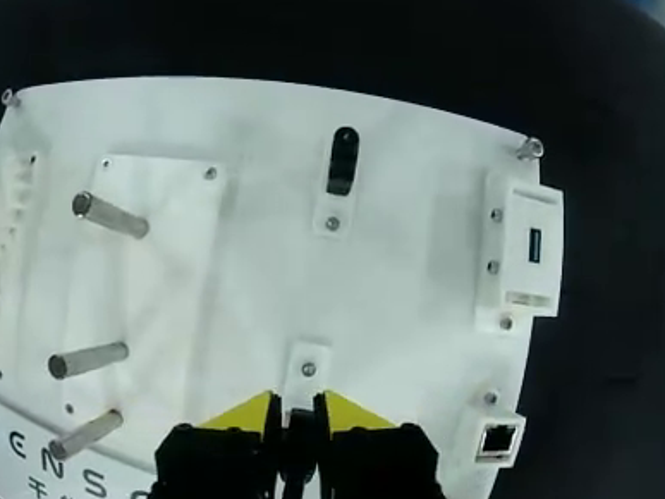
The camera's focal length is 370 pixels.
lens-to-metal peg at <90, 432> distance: 102 mm
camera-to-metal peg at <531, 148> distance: 134 mm
